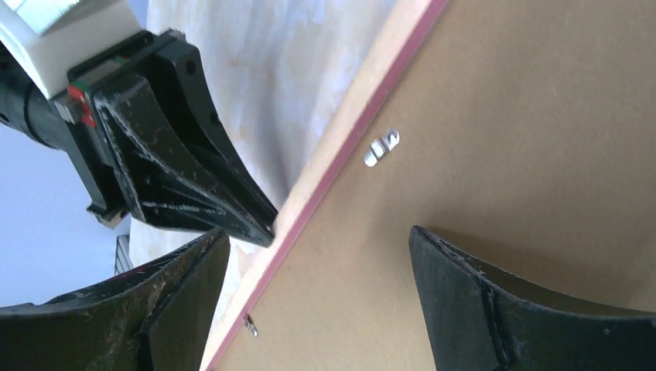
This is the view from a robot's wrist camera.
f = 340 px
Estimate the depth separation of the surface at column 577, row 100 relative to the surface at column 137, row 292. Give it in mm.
The surface at column 577, row 100 is 34 mm farther back.
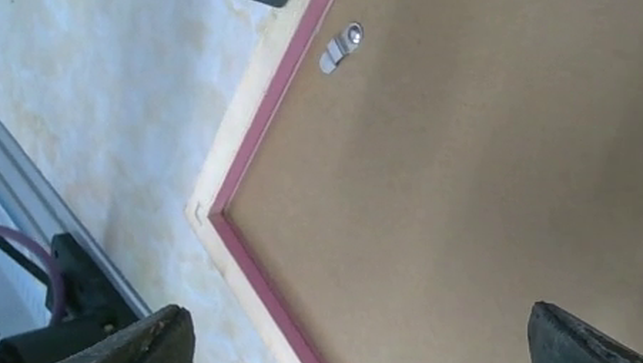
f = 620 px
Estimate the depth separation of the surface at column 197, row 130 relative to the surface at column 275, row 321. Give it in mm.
The surface at column 197, row 130 is 54 mm farther back.
